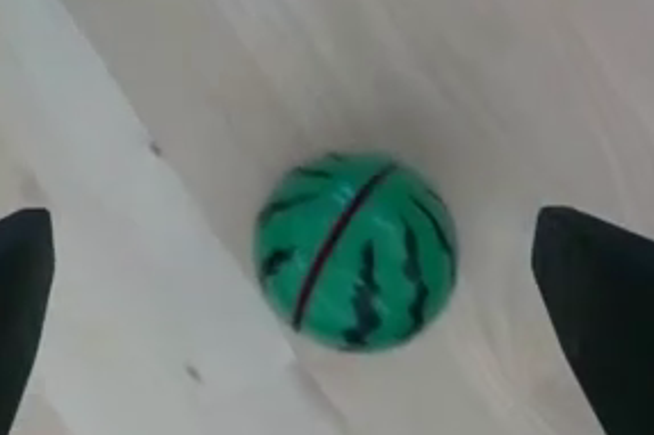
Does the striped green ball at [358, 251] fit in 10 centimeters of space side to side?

Yes

